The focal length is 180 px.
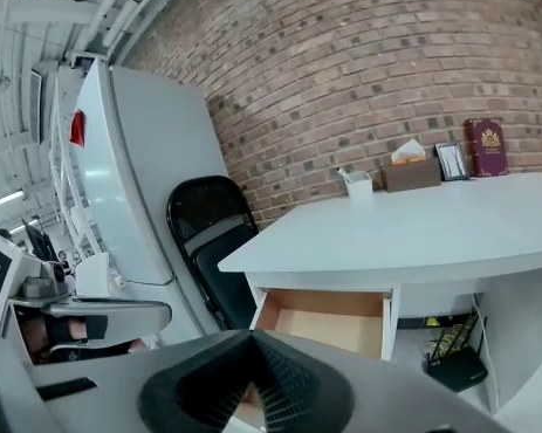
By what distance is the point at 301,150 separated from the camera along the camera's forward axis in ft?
2.668

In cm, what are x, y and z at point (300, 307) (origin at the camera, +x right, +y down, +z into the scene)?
(8.1, 23.6, 42.8)

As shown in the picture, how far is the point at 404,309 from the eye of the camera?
0.775 metres

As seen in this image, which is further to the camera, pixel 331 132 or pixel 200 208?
pixel 331 132

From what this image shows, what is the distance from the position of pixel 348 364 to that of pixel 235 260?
335 mm

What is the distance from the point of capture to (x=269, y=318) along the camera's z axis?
0.415 meters

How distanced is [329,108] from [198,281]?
866 millimetres

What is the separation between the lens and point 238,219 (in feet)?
2.806

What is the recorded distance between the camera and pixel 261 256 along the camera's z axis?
0.353 metres

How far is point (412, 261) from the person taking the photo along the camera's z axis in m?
0.197

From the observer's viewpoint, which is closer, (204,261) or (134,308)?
(134,308)

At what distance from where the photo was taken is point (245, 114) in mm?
866

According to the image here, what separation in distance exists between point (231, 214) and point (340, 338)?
0.627 metres

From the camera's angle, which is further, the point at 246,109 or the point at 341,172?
the point at 246,109

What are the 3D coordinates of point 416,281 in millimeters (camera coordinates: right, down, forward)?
(253, 103, 250)

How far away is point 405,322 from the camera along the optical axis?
782 mm

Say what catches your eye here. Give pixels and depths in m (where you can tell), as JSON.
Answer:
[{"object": "brick wall", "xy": [375, 52]}, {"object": "brown tissue box", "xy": [411, 171], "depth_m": 0.547}, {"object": "maroon box", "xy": [486, 148]}, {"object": "white cup", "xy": [356, 184], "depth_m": 0.638}]

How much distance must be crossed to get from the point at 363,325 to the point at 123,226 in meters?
0.793
